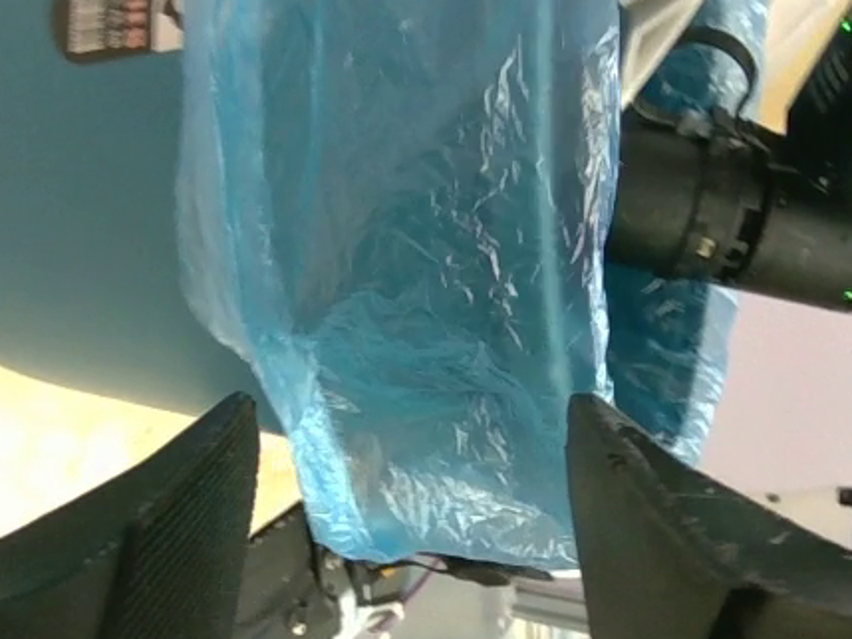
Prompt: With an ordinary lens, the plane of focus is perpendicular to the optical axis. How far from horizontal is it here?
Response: Approximately 64°.

